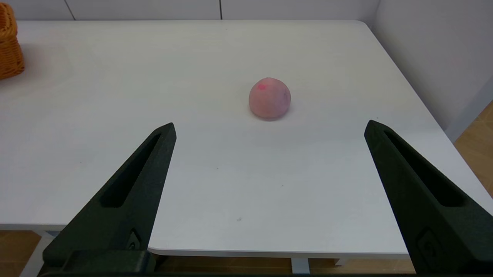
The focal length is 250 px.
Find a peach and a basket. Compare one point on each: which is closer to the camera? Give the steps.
Peach: pixel (269, 99), depth ≈ 34.7 cm
Basket: pixel (12, 54), depth ≈ 43.9 cm
Compare the depths: 34.7 < 43.9
Closer: peach
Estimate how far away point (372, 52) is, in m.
0.50
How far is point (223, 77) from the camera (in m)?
0.45
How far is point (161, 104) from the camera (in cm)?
39.3
